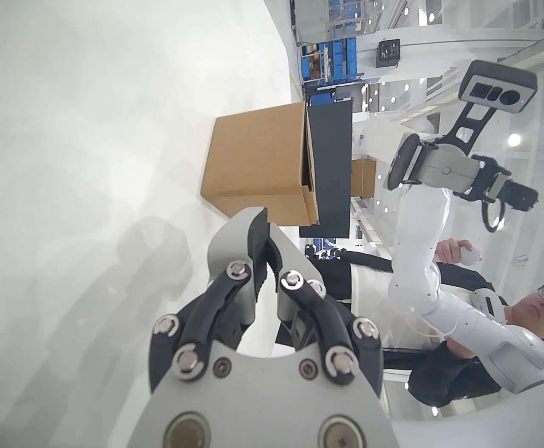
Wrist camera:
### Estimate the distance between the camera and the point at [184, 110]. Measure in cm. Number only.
14.6

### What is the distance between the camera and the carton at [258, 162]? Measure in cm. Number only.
15.3

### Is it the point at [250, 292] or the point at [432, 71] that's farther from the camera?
point at [432, 71]

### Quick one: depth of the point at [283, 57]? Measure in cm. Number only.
46.6

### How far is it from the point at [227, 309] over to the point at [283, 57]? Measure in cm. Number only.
58.9

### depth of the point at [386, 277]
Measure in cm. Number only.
69.6

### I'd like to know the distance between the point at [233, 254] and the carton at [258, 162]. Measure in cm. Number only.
9.0

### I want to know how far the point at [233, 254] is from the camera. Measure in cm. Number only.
8.7

